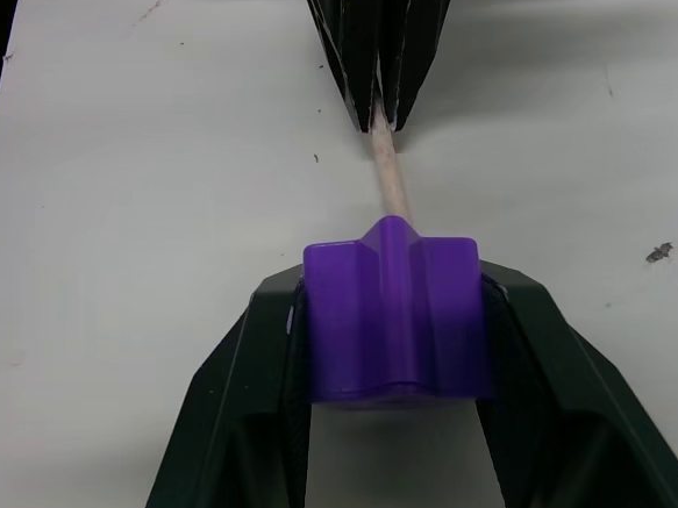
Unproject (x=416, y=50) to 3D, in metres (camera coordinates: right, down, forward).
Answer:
(0.017, -0.045, 0.099)

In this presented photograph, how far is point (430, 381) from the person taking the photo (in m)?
0.074

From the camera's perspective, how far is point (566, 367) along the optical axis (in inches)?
2.43

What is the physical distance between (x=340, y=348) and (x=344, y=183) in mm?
52

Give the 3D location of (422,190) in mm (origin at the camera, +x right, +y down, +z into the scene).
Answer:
(21, -16, 113)

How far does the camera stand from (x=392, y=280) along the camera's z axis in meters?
0.077

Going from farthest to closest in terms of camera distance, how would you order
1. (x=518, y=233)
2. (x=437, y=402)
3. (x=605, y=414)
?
(x=518, y=233), (x=437, y=402), (x=605, y=414)

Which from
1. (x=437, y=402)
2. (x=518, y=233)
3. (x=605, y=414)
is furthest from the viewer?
(x=518, y=233)

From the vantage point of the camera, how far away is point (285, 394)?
0.062 metres

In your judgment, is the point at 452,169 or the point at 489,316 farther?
the point at 452,169

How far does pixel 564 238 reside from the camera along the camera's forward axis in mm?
110

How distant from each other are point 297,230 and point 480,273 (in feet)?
0.154

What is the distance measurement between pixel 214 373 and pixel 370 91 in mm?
71

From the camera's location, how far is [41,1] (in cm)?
14.7

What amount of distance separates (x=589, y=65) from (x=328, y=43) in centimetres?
7.7

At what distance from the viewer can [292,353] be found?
6.7 cm

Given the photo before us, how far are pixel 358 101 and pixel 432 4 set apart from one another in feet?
0.084

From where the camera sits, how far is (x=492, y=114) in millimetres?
120

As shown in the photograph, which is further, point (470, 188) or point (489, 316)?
point (470, 188)

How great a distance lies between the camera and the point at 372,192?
4.50 inches

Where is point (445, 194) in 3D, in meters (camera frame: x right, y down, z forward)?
(0.027, -0.015, 0.112)

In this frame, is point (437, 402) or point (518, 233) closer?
point (437, 402)

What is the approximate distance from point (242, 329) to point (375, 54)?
6.7cm
